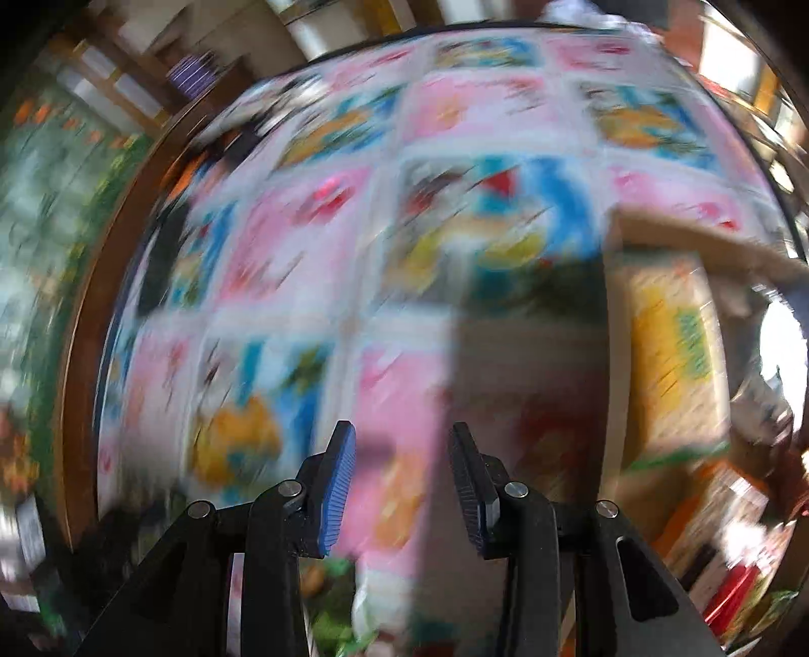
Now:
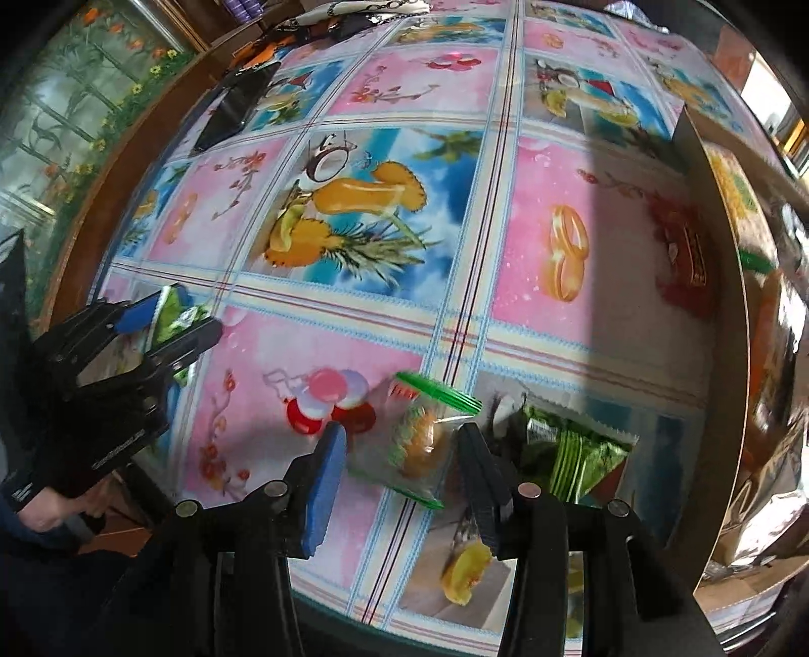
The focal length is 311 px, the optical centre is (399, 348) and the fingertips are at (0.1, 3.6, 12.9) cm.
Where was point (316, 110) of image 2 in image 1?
[210, 294]
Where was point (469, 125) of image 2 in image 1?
[320, 332]
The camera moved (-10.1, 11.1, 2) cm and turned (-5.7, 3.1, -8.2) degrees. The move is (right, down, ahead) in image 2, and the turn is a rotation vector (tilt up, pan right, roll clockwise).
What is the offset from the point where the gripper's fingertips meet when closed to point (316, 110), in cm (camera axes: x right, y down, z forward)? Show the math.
In image 1: (210, 294)
Lens distortion: too large to triangulate
Estimated depth ≈ 20.0 cm
Right of the camera ≈ -7.0 cm
Down from the camera ≈ -20.3 cm
Offset = (right, down, depth) − fingertips = (-7.0, -20.3, 20.0) − (0.1, 3.6, 12.9) = (-7.1, -23.9, 7.1) cm
If I closed now, would that point be between the fingertips? no
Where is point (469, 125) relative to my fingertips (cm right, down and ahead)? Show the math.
In image 1: (320, 332)
Lens distortion: too large to triangulate
Estimated depth ≈ 15.9 cm
Right of the camera ≈ 4.5 cm
Down from the camera ≈ -14.5 cm
Offset = (right, down, depth) − fingertips = (4.5, -14.5, 15.9) − (0.1, 3.6, 12.9) = (4.4, -18.1, 3.0) cm
If I closed now, would that point be between the fingertips? no
